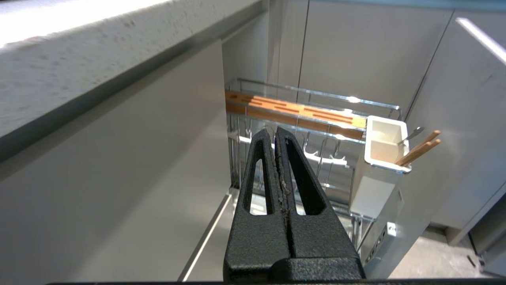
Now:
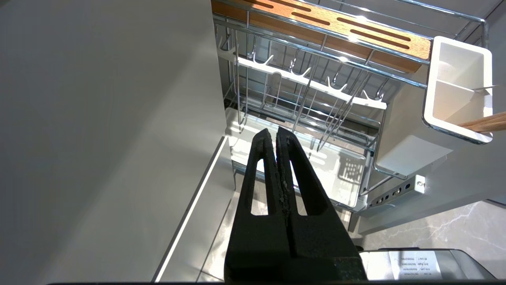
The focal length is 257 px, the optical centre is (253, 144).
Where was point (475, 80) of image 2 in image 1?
[398, 139]
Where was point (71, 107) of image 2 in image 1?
[163, 119]
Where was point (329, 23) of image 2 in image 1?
[298, 111]
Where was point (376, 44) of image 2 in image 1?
[330, 120]
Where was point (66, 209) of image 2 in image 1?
[146, 173]
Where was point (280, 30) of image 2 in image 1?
[267, 118]
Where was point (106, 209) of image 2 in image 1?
[159, 191]
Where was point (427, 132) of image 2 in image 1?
[372, 171]
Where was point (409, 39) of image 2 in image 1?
[352, 118]
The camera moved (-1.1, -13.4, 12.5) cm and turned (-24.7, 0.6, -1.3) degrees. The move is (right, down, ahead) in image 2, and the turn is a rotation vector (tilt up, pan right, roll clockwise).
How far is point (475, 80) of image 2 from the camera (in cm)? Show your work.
Match in image 1: (398, 139)
Lens distortion: small
With the camera's turn undone = (398, 139) rotated by (24.7, -0.6, 1.3) degrees = (411, 24)
Shift in x = 411 − 475 = -64 px
Pixels from centre = 411 − 253 = 158 px
Depth = (focal length × move right − pixels from centre × move ahead) ÷ shift = (257 × (-1.1) − 158 × 12.5) ÷ (-64) = (-282.7 − 1975) ÷ (-64) = -2257.7 ÷ (-64) = 35.3 cm
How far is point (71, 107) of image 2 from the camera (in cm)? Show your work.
Match in image 1: (163, 119)
Lens distortion: small
With the camera's turn undone = (163, 119) rotated by (24.7, -0.6, 1.3) degrees = (148, -9)
Shift in y = -9 − 107 = -116 px
Pixels from centre = -9 − 144 = -153 px
Depth = (focal length × move down − pixels from centre × move ahead) ÷ shift = (257 × (-13.4) − (-153) × 12.5) ÷ (-116) = (-3443.8 − (-1912.5)) ÷ (-116) = -1531.3 ÷ (-116) = 13.2 cm
